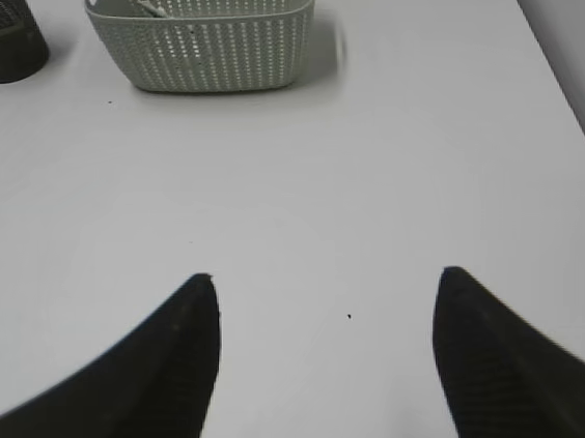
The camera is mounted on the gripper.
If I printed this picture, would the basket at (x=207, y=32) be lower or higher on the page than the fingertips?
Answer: higher
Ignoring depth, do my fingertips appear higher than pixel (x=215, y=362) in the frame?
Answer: yes
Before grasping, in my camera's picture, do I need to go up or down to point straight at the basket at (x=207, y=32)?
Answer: up
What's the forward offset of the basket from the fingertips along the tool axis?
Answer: 35.9 cm
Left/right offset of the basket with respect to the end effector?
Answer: left: 9.6 cm
